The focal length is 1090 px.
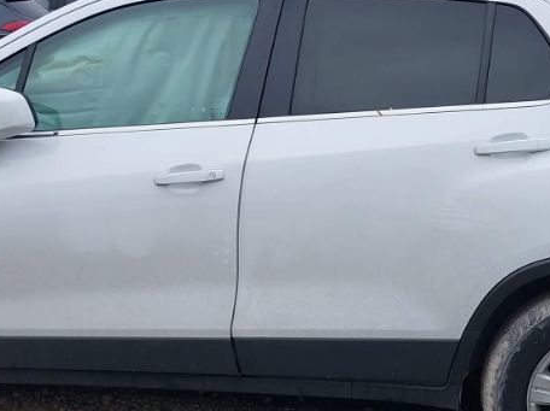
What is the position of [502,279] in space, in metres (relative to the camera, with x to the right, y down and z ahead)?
(0.76, 0.25, 3.67)

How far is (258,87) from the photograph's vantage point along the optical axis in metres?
3.92

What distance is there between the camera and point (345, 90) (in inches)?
152

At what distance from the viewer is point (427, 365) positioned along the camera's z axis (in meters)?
3.81

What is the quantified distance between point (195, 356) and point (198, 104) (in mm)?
918

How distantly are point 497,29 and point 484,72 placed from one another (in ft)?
0.54

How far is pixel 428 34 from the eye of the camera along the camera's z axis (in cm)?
389

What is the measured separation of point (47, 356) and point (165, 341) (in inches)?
19.2

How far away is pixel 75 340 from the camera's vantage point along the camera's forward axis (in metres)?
4.00

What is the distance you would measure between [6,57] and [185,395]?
166cm

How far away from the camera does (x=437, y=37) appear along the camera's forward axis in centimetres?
387

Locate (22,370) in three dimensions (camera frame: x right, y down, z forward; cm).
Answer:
(-98, 64, 414)

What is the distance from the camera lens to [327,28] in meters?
3.96

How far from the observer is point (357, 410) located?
4.65 m

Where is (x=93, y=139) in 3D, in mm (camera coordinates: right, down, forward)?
(-665, -243, 3964)

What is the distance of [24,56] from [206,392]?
4.91ft

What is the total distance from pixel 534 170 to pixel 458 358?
0.70m

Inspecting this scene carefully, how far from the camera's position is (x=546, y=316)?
12.0 ft
